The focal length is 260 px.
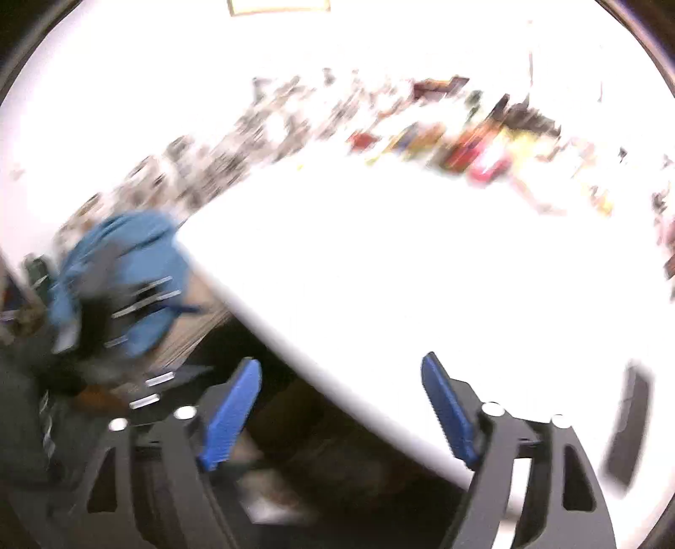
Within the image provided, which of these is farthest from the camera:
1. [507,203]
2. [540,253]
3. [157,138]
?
[157,138]

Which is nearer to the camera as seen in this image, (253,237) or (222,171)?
(253,237)

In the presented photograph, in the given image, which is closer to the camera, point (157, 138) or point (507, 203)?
point (507, 203)

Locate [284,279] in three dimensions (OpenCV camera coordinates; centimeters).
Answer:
(-6.0, -1.4, 27.4)

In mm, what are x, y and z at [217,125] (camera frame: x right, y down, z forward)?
(-678, -918, 1093)

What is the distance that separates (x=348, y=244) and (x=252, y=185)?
305mm

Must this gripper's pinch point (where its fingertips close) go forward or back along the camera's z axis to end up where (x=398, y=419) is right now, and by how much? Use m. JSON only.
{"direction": "forward", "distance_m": 0.035}

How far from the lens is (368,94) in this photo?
1721 millimetres

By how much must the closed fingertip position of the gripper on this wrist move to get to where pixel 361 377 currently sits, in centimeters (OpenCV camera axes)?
(1.5, 2.8, 6.1)

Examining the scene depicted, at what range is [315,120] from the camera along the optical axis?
151.5cm

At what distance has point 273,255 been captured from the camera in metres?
0.306

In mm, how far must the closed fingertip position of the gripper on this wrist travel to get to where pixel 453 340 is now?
114

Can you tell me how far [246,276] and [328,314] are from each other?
0.394ft

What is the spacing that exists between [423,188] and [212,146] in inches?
51.08

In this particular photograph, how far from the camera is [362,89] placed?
1659 mm

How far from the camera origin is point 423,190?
13.96 inches

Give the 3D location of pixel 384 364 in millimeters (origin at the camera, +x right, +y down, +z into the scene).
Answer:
(34, 55, 195)

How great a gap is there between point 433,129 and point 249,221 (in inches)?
15.21

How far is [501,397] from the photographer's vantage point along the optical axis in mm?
156

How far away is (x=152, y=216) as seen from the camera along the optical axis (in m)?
0.878

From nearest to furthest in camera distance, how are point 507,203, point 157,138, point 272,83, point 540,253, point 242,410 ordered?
1. point 242,410
2. point 540,253
3. point 507,203
4. point 157,138
5. point 272,83

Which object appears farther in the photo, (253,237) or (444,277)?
(253,237)

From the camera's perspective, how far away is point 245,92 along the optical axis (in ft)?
4.129

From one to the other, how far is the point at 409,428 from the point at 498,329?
0.372 feet

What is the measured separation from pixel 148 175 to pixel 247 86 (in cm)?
90.1

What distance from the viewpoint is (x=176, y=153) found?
1.008 m

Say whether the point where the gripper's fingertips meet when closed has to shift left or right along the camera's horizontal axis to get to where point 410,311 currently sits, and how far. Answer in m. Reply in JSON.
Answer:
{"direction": "right", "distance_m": 0.060}
